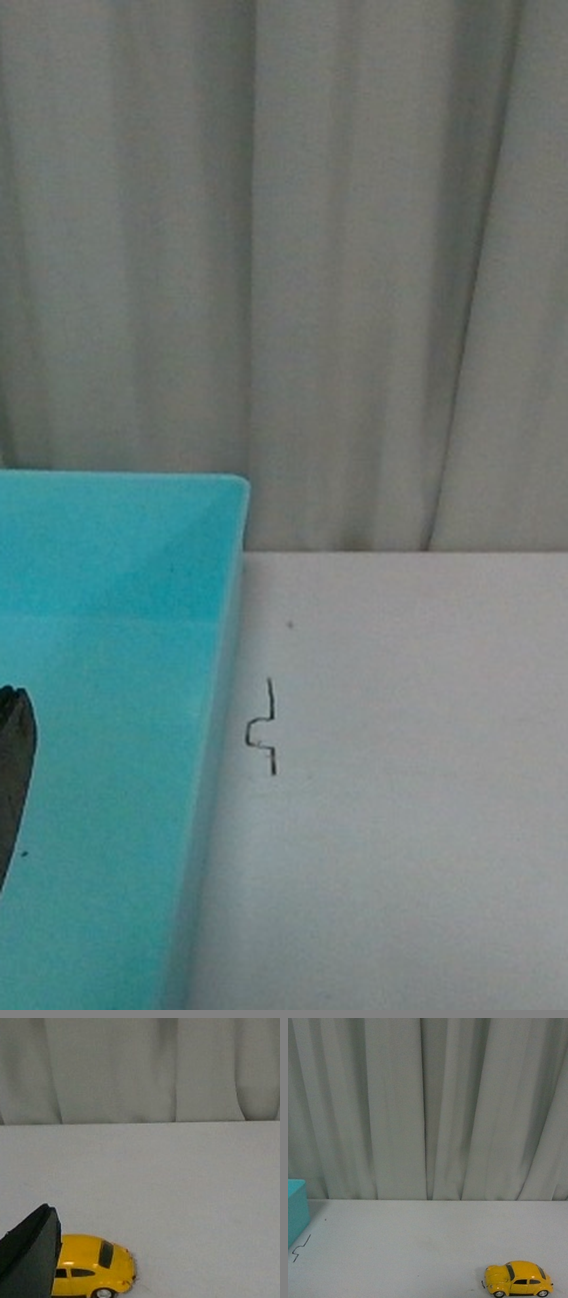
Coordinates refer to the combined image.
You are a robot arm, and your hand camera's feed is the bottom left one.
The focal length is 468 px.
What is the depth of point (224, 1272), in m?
0.392
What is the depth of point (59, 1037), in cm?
50.6
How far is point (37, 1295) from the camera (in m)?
0.092
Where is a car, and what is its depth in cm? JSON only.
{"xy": [96, 1270], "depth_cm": 35.8}
